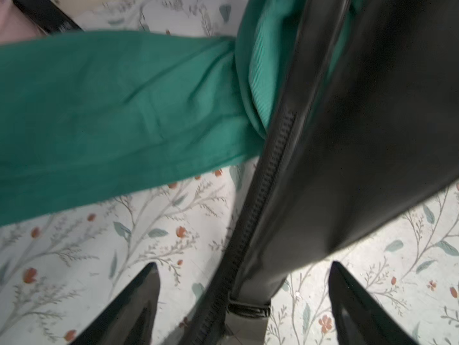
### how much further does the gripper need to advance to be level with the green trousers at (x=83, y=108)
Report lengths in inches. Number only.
8

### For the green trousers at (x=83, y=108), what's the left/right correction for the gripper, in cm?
left by 19

